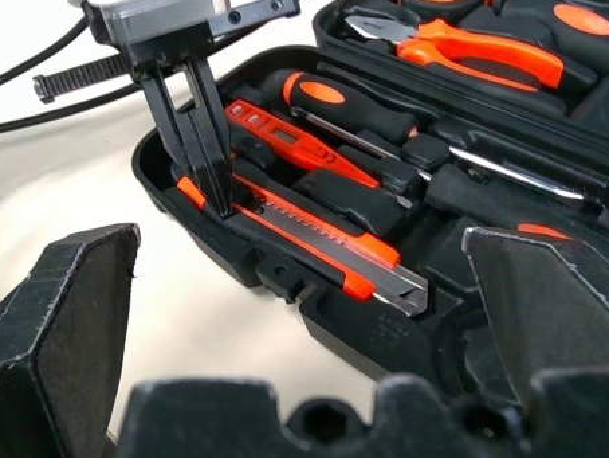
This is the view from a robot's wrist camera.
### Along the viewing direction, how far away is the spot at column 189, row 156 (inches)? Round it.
The spot at column 189, row 156 sits about 9 inches away.

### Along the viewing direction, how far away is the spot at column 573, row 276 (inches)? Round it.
The spot at column 573, row 276 sits about 3 inches away.

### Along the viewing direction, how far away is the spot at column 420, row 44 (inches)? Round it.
The spot at column 420, row 44 sits about 12 inches away.

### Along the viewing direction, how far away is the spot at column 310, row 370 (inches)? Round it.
The spot at column 310, row 370 sits about 9 inches away.

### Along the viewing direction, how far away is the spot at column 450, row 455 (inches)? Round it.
The spot at column 450, row 455 sits about 2 inches away.

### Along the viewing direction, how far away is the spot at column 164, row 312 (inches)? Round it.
The spot at column 164, row 312 sits about 10 inches away.

